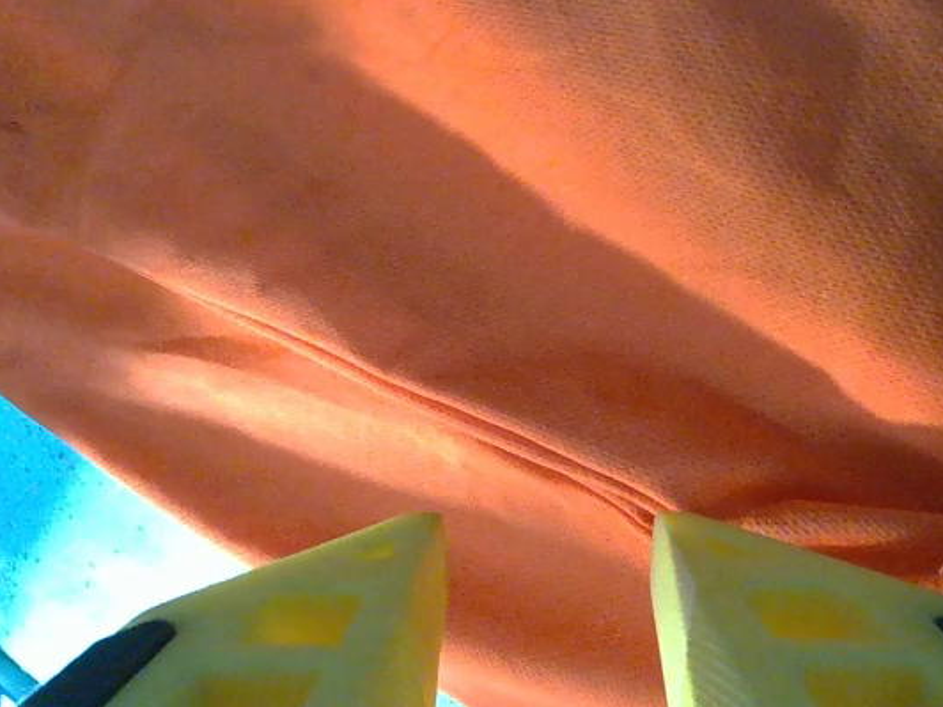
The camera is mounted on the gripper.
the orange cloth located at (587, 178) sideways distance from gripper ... 9 mm to the right
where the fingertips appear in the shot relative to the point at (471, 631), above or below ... above
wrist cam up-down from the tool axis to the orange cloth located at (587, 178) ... 28 mm up
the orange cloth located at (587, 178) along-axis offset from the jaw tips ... 76 mm
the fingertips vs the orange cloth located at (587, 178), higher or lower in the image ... lower
